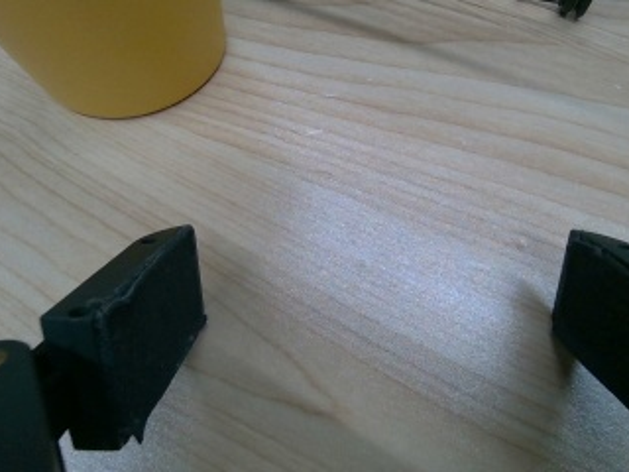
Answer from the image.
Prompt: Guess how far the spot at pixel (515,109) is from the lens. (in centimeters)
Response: 13cm

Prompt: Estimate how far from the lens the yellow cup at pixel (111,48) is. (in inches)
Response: 4in

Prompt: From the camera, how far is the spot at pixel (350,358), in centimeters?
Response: 10cm

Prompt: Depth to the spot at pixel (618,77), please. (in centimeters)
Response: 13cm

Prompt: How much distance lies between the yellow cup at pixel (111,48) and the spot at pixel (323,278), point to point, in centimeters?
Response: 8cm

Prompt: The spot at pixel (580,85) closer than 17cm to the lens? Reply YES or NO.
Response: YES

